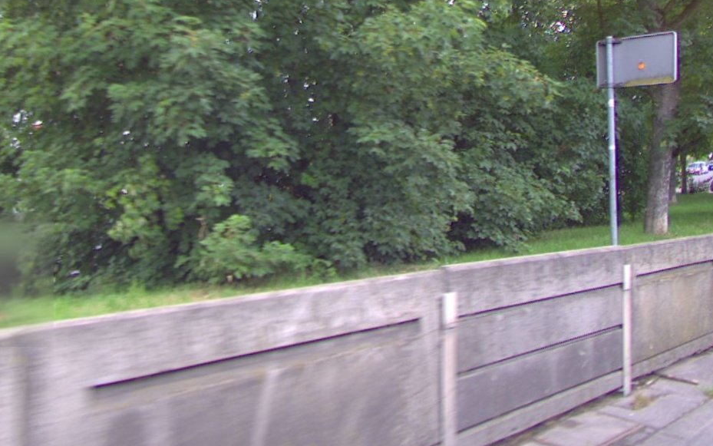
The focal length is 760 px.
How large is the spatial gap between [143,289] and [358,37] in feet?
11.7

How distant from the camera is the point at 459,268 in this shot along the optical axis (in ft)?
31.6

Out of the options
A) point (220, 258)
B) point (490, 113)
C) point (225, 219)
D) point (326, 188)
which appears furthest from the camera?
point (490, 113)

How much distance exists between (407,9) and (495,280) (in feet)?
10.4

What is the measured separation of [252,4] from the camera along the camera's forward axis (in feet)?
26.1

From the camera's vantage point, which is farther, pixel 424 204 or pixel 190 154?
pixel 424 204

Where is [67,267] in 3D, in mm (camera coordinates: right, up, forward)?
(-4016, -627, 10211)

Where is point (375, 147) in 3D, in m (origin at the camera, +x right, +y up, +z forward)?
(0.18, 0.71, 7.56)

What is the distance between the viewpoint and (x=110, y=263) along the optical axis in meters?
10.2

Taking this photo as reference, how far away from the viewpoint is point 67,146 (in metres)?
9.05

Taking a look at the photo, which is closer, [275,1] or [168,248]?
[275,1]

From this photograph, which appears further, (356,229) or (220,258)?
(356,229)

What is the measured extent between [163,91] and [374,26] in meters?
2.30

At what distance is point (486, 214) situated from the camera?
11887 millimetres

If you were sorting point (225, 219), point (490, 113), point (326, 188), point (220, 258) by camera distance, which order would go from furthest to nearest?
point (490, 113) → point (326, 188) → point (225, 219) → point (220, 258)

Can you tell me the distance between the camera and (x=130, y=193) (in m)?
7.61

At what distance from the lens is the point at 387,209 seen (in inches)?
347

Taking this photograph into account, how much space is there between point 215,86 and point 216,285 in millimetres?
2101

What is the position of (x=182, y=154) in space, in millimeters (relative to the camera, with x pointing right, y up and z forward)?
(-1815, 686, 7833)

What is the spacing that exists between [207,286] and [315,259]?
7.31 ft

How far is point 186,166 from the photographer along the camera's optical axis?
7.92 meters

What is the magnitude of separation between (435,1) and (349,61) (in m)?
1.28

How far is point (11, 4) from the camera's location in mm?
8802
